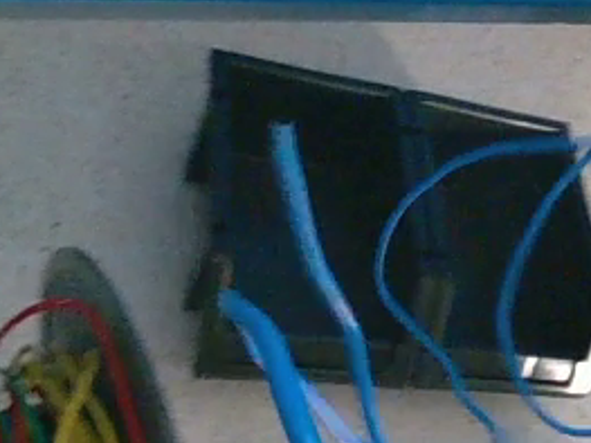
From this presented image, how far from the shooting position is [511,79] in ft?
2.346

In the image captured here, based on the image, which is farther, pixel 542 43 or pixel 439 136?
pixel 542 43

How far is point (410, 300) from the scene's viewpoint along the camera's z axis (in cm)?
47.8

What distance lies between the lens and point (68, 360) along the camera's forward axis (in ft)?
1.004

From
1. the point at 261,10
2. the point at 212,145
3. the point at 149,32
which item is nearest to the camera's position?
the point at 212,145

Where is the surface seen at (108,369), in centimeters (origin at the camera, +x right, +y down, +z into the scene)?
(-5.7, 4.7, 28.4)

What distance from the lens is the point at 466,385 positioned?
500 millimetres

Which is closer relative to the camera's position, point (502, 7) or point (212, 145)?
point (212, 145)

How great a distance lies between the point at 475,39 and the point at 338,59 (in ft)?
0.456

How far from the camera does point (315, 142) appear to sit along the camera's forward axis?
0.572 m

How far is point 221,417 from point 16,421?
0.650 ft

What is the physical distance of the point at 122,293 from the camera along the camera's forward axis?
0.502 meters

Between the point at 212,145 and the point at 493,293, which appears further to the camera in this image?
the point at 493,293

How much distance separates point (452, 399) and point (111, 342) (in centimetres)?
29.3

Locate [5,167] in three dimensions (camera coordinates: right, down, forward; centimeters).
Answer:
(-15.9, -2.8, 52.9)

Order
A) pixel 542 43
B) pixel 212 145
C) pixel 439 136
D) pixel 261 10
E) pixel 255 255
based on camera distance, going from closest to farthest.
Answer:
pixel 212 145 → pixel 255 255 → pixel 439 136 → pixel 261 10 → pixel 542 43

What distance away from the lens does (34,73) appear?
1.880ft

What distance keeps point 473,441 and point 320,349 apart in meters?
0.118

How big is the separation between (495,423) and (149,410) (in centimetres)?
31.4

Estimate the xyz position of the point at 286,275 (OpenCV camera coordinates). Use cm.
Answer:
(-0.4, 3.3, 53.6)

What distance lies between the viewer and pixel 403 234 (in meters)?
0.500

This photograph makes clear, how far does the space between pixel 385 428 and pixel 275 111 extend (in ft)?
0.661

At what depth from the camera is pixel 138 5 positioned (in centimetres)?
64.3
